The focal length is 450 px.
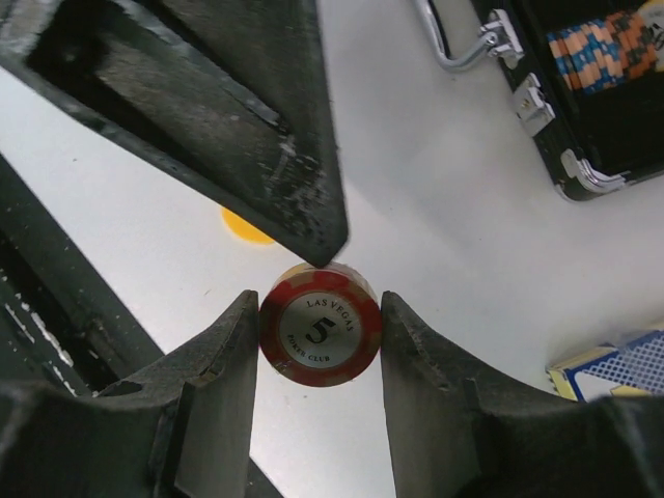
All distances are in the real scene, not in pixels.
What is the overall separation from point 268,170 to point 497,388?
0.218 feet

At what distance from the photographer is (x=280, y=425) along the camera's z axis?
0.25m

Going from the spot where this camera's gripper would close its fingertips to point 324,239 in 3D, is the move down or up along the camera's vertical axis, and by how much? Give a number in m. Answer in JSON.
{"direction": "up", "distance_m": 0.019}

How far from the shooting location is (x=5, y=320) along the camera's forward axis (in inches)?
9.92

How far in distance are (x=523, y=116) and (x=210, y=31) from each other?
0.21 m

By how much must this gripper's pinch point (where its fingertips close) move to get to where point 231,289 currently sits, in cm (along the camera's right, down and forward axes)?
(-5.5, 0.7, 11.0)

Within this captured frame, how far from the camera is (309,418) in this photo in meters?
0.25

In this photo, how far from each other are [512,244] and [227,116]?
21.2cm

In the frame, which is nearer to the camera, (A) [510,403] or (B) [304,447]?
(A) [510,403]

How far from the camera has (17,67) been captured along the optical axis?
8.0cm

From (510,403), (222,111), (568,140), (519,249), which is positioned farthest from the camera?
(519,249)

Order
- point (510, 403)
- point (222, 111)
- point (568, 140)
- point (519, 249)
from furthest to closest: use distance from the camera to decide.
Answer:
point (519, 249), point (568, 140), point (222, 111), point (510, 403)

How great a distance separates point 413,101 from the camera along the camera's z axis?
0.28 metres

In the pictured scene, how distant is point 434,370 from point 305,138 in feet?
0.19

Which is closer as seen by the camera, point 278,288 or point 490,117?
point 278,288

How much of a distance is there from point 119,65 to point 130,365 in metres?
0.20

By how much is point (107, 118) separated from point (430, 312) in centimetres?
20.7

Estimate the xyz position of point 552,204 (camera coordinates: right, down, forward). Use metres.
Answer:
(0.133, -0.027, 0.269)

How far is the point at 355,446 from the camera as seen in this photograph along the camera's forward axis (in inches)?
9.63

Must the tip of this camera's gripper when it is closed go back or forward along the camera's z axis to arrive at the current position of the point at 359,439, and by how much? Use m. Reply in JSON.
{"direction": "forward", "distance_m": 0.096}

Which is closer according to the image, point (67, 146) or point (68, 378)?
point (68, 378)

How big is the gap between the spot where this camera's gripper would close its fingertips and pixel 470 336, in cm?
13.8

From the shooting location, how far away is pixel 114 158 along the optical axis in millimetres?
273

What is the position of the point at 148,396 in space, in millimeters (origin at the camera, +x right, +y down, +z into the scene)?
(-28, 22, 67)

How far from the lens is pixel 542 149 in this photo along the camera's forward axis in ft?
0.85

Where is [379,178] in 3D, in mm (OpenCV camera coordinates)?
(28, -42, 271)

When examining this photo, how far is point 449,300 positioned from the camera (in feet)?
0.85
